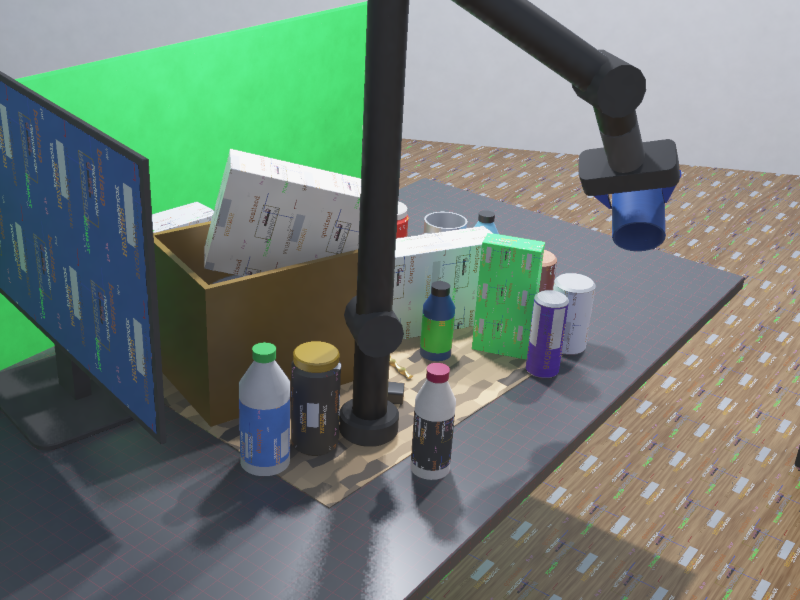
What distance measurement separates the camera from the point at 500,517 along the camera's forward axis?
135.6cm

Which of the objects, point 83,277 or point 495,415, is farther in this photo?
point 495,415

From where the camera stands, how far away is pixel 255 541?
126.6 centimetres

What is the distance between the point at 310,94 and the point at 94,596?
4.308 ft

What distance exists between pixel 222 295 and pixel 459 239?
0.476 metres

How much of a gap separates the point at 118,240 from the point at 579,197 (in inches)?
118.80

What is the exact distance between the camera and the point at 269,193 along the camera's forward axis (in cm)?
144.1

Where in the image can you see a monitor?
(77,274)

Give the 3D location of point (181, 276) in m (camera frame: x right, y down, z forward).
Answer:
(-0.302, -0.032, 1.429)

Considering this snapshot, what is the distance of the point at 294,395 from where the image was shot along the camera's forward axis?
1.386 m

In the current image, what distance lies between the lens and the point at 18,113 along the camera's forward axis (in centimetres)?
133.6

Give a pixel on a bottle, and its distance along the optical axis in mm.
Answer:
(437,323), 1631 mm

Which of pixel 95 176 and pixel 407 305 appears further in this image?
pixel 407 305

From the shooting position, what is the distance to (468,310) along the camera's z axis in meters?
1.752

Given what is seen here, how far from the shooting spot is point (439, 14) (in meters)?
4.269

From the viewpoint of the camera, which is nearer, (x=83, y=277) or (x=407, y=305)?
(x=83, y=277)

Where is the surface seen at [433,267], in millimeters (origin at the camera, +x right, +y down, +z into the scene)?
(54, -53, 1680)

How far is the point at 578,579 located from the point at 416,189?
90.9cm

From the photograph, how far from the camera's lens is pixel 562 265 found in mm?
2013
